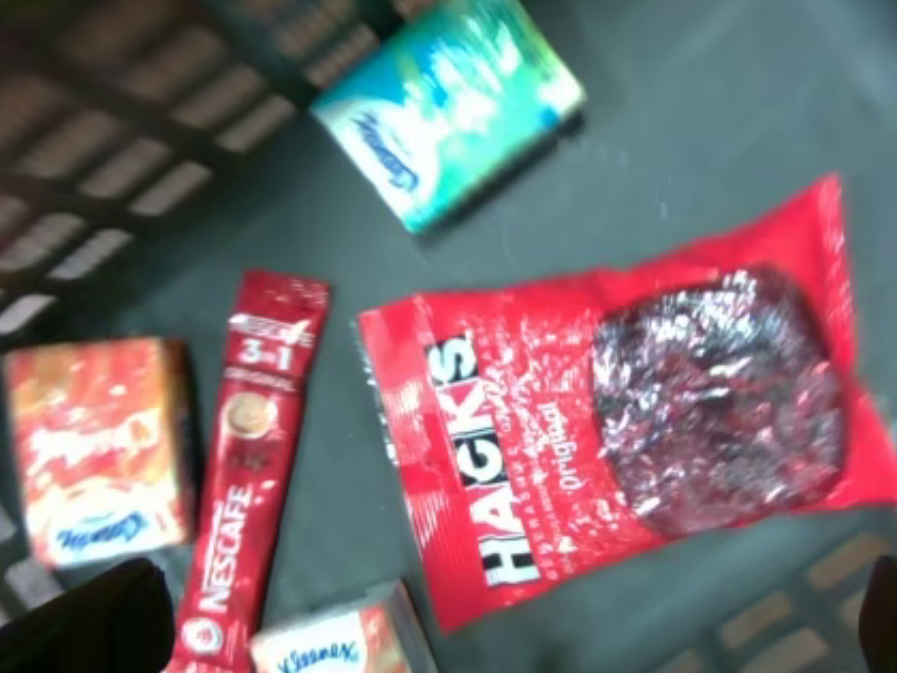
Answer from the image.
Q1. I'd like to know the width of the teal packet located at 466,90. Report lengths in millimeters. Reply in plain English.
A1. From the image, the width of the teal packet located at 466,90 is estimated at 71 mm.

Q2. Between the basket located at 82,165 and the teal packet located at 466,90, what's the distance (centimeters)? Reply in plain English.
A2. The distance from the basket located at 82,165 to the teal packet located at 466,90 is 11.4 cm.

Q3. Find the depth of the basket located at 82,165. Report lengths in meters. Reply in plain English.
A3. Looking through the camera, the basket located at 82,165 is about 0.194 m away.

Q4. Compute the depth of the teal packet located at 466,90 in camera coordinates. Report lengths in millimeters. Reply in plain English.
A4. The teal packet located at 466,90 sits 221 mm from the camera.

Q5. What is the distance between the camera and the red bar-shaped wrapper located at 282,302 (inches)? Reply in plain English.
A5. From the viewpoint of this photo, the red bar-shaped wrapper located at 282,302 is 9.9 in away.

